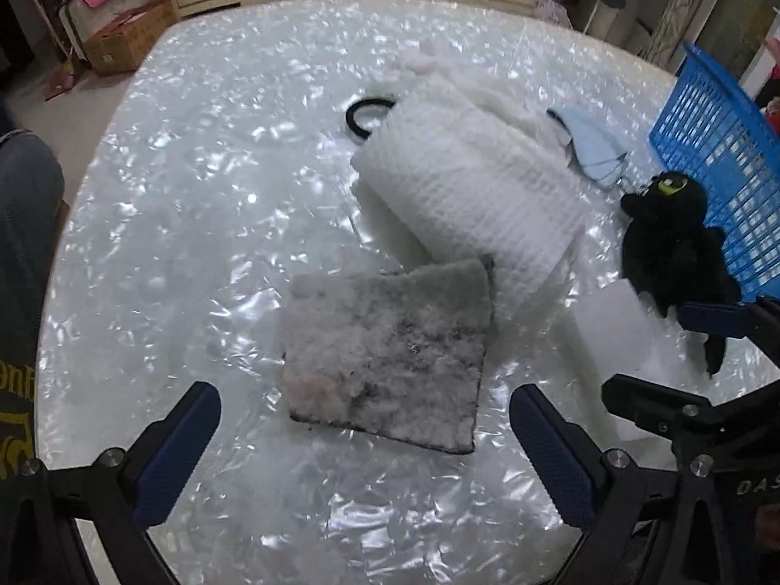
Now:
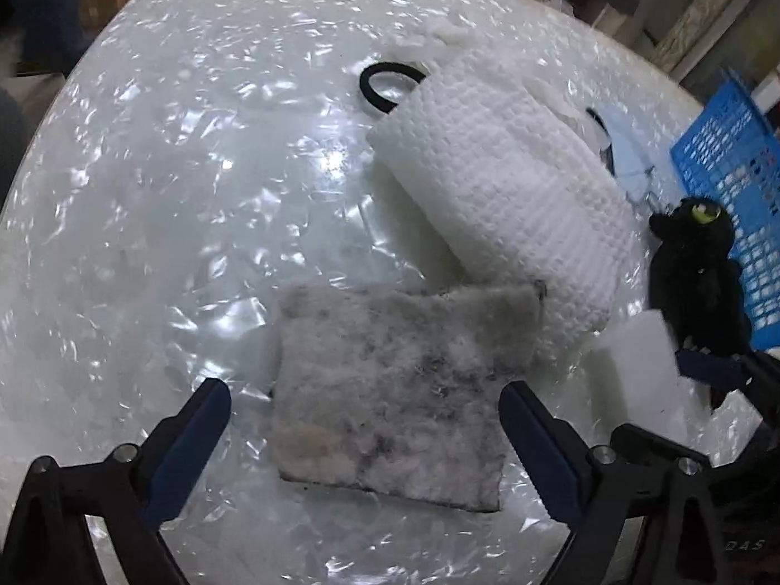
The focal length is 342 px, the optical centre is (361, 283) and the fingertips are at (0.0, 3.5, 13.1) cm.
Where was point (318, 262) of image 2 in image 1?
[319, 260]
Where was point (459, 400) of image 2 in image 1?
[430, 356]
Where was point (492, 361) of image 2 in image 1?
[455, 323]
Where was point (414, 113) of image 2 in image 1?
[381, 139]
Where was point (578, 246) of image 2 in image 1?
[523, 225]
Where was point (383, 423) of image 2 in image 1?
[368, 373]
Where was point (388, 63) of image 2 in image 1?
[369, 99]
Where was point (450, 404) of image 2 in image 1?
[423, 358]
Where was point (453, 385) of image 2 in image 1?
[424, 343]
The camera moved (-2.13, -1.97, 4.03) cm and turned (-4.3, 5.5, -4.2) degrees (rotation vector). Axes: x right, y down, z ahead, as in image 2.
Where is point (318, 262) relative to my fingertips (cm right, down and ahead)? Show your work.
Same point in image 1: (319, 260)
Lens distortion: small
With the camera's turn undone = (319, 260) rotated by (4.3, -5.5, 4.2) degrees = (288, 229)
Shift in y = 229 - 262 = -33 px
Pixels from centre = 229 - 283 = -54 px
Depth = (focal length * move down - pixels from centre * move ahead) / shift = (342 * (-1.97) - (-54) * 4.03) / (-33) = (-673.74 - (-217.62)) / (-33) = -456.12 / (-33) = 13.8 cm
Right of the camera = (x - centre x) * depth / focal length = (318 - 361) * 13.8 / 342 = -1.7 cm
Down from the camera = (y - centre y) * depth / focal length = (262 - 283) * 13.8 / 342 = -0.8 cm
Offset = (right, down, depth) - fingertips = (-1.7, -0.8, 13.8) - (0.0, 3.5, 13.1) = (-1.7, -4.3, 0.7) cm
Between the fingers? no
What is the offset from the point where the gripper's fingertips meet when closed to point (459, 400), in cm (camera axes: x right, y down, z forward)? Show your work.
Same point in image 1: (430, 356)
Lens distortion: small
With the camera's turn undone = (430, 356) rotated by (4.3, -5.5, 4.2) degrees = (391, 332)
Shift in x = 391 - 459 = -68 px
Pixels from centre = 391 - 361 = 30 px
Depth = (focal length * move right - pixels from centre * move ahead) / shift = (342 * (-2.13) - 30 * 4.03) / (-68) = (-728.46 - 120.9) / (-68) = -849.36 / (-68) = 12.5 cm
Right of the camera: about 3.8 cm
Down from the camera: about 4.6 cm
Offset = (right, down, depth) - fingertips = (3.8, 4.6, 12.5) - (0.0, 3.5, 13.1) = (3.8, 1.1, -0.6) cm
Between the fingers? maybe
